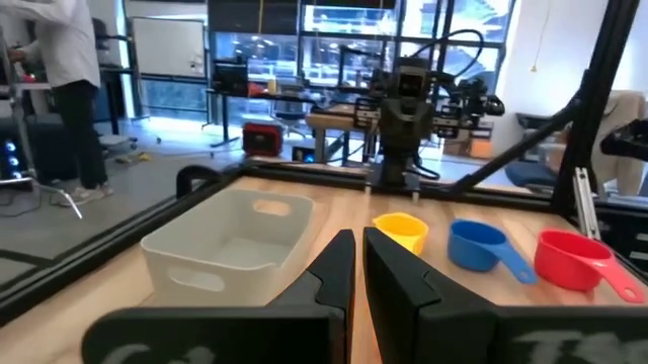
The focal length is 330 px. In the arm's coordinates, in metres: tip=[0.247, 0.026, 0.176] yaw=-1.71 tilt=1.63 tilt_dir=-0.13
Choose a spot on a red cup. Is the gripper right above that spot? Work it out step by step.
Red cup: pixel (574, 261)
Where the gripper would land: below the image
Error right in the image ≈ 0.314 m
Error up in the image ≈ 0.271 m
Image right, in the arm's axes = (cos(yaw), sin(yaw)) = (cos(-1.71), sin(-1.71)) = (-0.139, -0.990)
Image up, in the arm's axes = (-sin(yaw), cos(yaw)) = (0.990, -0.139)
Move = error right · image right + error up · image up = 0.314 · (-0.139, -0.990) + 0.271 · (0.990, -0.139) = (0.225, -0.349) m
New position = tip + move = (0.247, 0.026) + (0.225, -0.349) = (0.472, -0.323) m
Length of the move = √(0.225² + (-0.349)²) = 0.415 m
Lined up (within 0.02 m)? 0.415 ≥ 0.02, so no
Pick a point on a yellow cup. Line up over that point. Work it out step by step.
Yellow cup: pixel (401, 226)
Where the gripper would land: below the image
Error right in the image ≈ 0.115 m
Error up in the image ≈ 0.376 m
Image right, in the arm's axes = (cos(yaw), sin(yaw)) = (cos(-1.71), sin(-1.71)) = (-0.139, -0.990)
Image up, in the arm's axes = (-sin(yaw), cos(yaw)) = (0.990, -0.139)
Move = error right · image right + error up · image up = 0.115 · (-0.139, -0.990) + 0.376 · (0.990, -0.139) = (0.356, -0.166) m
New position = tip + move = (0.247, 0.026) + (0.356, -0.166) = (0.603, -0.140) m
Length of the move = √(0.356² + (-0.166)²) = 0.393 m
Lined up before moving (within 0.02 m)? 0.393 ≥ 0.02, so no
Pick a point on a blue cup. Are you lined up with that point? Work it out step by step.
Blue cup: pixel (480, 247)
Where the gripper would land: below the image
Error right in the image ≈ 0.204 m
Error up in the image ≈ 0.297 m
Image right, in the arm's axes = (cos(yaw), sin(yaw)) = (cos(-1.71), sin(-1.71)) = (-0.139, -0.990)
Image up, in the arm's axes = (-sin(yaw), cos(yaw)) = (0.990, -0.139)
Move = error right · image right + error up · image up = 0.204 · (-0.139, -0.990) + 0.297 · (0.990, -0.139) = (0.266, -0.243) m
New position = tip + move = (0.247, 0.026) + (0.266, -0.243) = (0.513, -0.217) m
Length of the move = √(0.266² + (-0.243)²) = 0.360 m
Lined up (within 0.02 m)? 0.360 ≥ 0.02, so no
